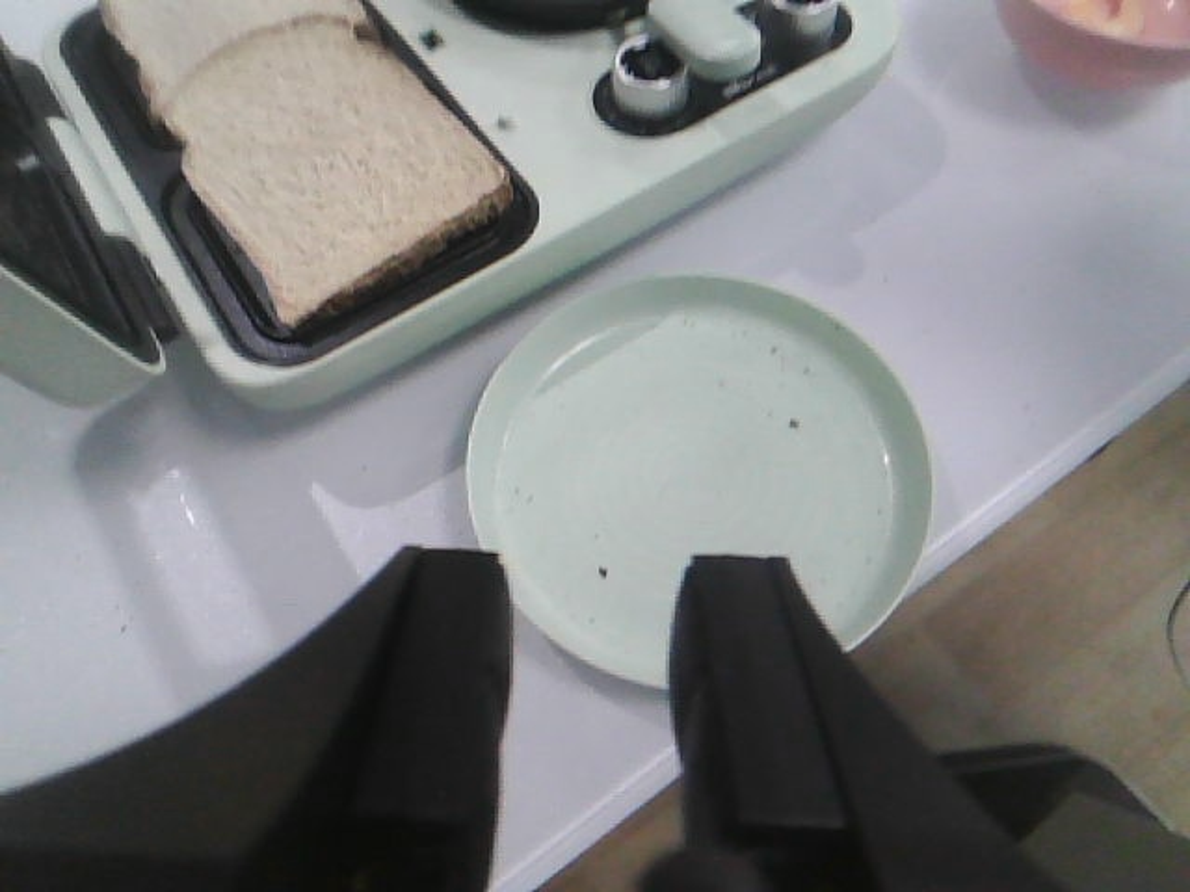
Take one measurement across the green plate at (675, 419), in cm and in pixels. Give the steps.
Real size ≈ 18.5 cm
Edge pixels: (473, 521), (920, 427)
Apparent size = √((920 - 473)² + (521 - 427)²) = 457 px
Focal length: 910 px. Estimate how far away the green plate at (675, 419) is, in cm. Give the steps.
Depth = focal length · real size / apparent size = 910 · 18.5 / 457 = 36.8 cm
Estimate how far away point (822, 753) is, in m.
0.08
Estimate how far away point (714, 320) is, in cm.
41.9
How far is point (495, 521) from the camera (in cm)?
37.4
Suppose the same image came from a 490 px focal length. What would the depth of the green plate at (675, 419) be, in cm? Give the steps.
Depth = focal length · real size / apparent size = 490 · 18.5 / 457 = 19.8 cm
